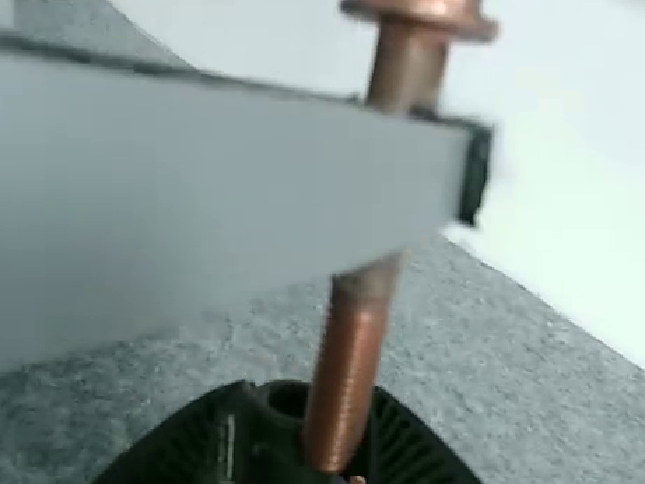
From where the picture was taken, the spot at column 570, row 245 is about 0.449 m away.
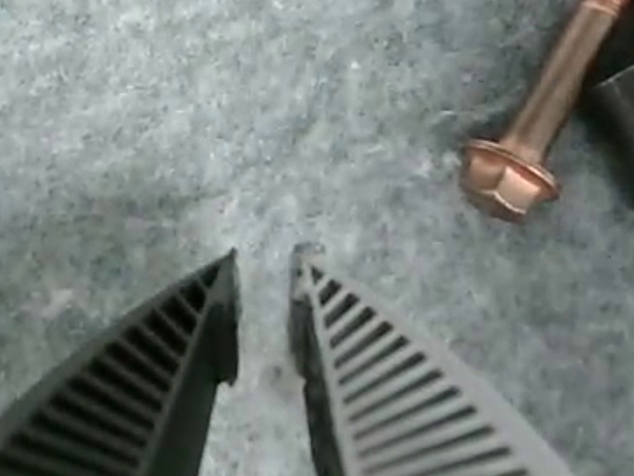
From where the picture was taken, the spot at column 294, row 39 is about 0.169 m away.
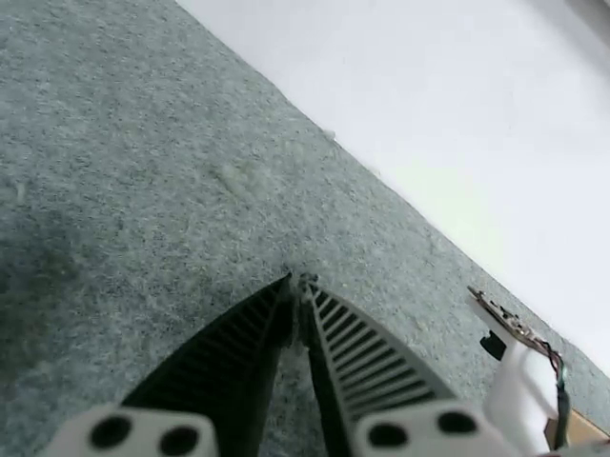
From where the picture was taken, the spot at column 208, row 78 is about 0.367 m away.
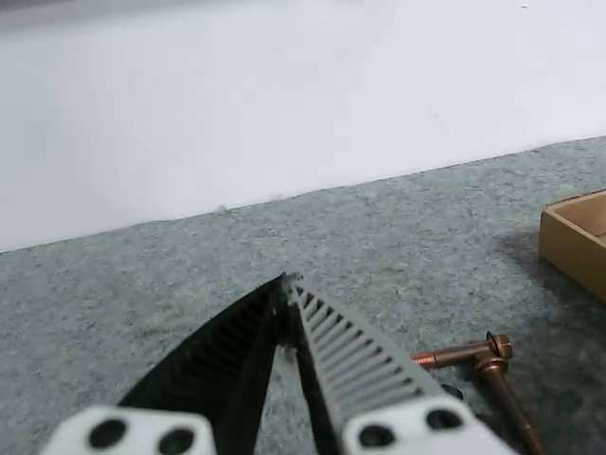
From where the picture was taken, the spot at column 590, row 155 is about 0.464 m away.
